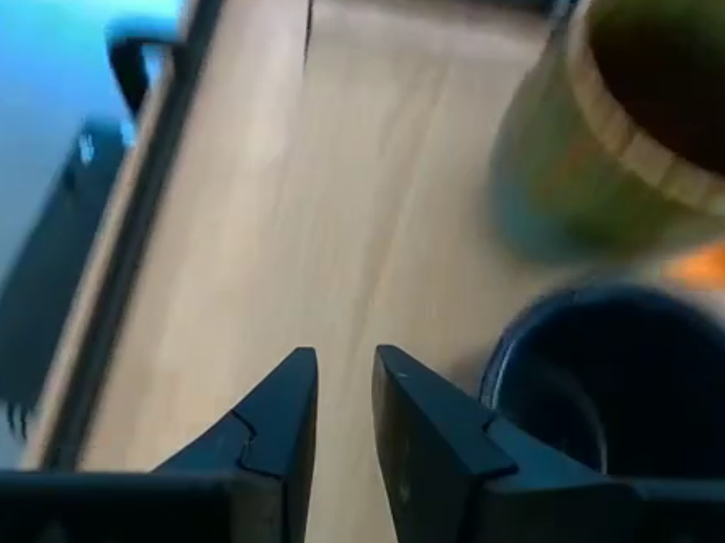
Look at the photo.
offset from gripper axis to the black mug:
right: 12.6 centimeters, down: 6.7 centimeters
TCP to the black mug along tool axis:
9.6 centimeters
